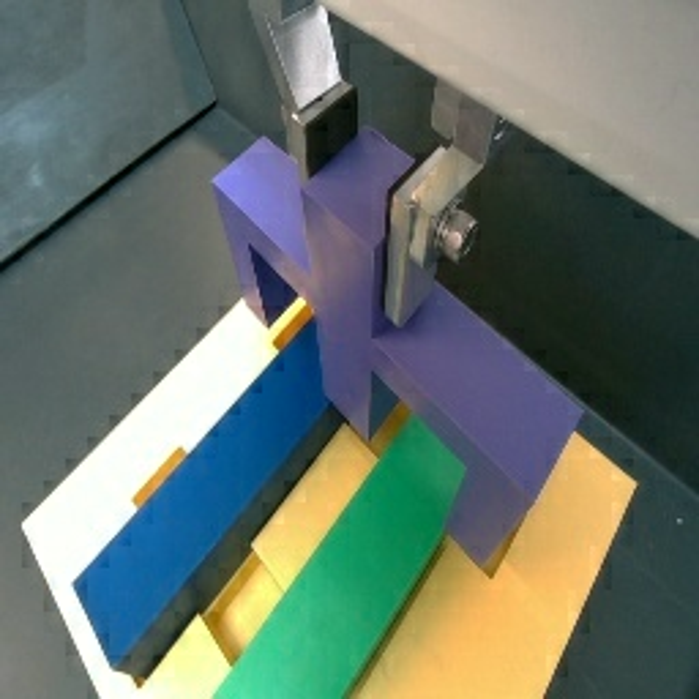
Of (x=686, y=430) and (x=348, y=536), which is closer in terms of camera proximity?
(x=348, y=536)

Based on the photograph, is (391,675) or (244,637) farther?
(244,637)

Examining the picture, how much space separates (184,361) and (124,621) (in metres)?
0.12

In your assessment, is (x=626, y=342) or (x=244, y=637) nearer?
(x=244, y=637)

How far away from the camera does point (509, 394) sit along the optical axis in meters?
0.14

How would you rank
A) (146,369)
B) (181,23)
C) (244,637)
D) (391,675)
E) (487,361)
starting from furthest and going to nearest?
(181,23) > (146,369) > (244,637) > (391,675) > (487,361)

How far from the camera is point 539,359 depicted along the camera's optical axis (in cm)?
30.8

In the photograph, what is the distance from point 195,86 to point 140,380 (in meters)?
0.27

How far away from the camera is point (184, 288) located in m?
0.36

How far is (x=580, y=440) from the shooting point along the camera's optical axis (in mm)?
227

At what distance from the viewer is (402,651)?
190mm

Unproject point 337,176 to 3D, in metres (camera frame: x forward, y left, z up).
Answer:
(0.140, 0.001, 0.043)

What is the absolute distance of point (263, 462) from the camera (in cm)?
20.4

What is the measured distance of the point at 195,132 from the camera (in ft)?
1.50

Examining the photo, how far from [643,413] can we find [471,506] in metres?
0.18

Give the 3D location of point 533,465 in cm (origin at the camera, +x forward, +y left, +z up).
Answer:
(13.3, -6.0, -2.7)

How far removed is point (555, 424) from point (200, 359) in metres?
0.20

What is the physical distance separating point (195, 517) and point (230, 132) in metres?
0.35

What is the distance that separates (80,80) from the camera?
413 millimetres

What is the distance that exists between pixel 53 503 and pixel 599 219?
1.055 ft

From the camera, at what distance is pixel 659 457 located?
271 mm

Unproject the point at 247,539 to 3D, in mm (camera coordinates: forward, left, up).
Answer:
(212, 47, -71)

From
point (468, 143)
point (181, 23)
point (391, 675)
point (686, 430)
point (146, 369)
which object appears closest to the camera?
point (468, 143)
